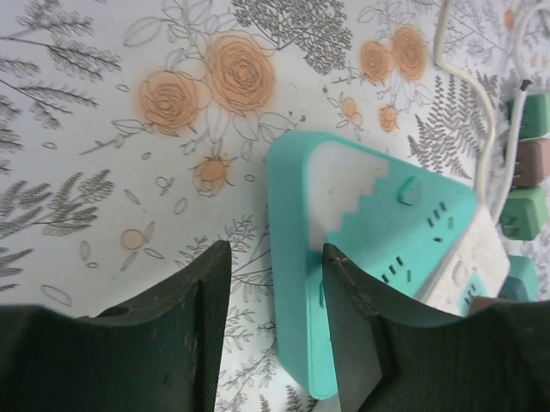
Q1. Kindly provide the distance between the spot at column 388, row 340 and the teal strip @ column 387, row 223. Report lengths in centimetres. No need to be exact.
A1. 13 cm

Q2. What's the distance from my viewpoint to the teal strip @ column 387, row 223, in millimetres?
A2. 178 mm

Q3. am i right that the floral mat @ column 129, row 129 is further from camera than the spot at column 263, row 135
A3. no

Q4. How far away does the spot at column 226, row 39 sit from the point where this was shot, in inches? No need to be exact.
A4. 7 in

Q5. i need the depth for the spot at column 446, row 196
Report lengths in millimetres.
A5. 215 mm

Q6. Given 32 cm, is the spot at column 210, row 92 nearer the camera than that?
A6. yes

